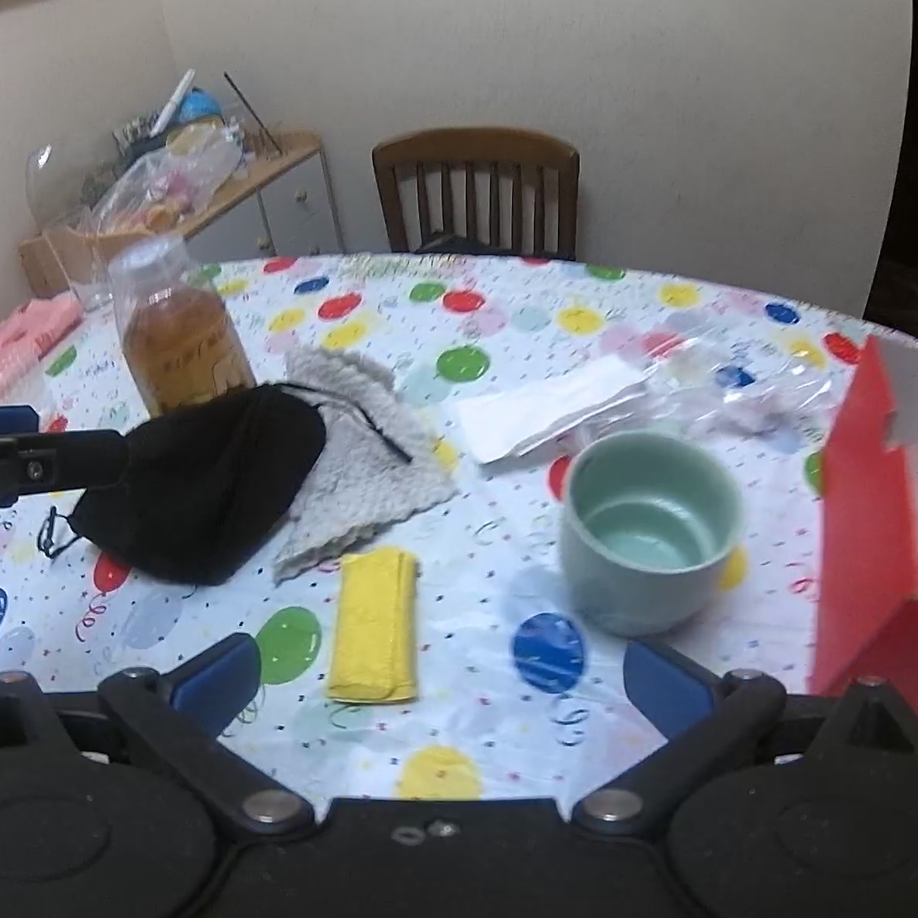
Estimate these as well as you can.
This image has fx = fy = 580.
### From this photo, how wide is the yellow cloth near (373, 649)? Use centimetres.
3.9 centimetres

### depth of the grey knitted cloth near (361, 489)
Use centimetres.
34.3 centimetres

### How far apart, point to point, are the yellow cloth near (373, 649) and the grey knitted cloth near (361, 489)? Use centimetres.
10.6 centimetres

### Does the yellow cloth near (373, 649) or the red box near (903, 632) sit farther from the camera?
The yellow cloth

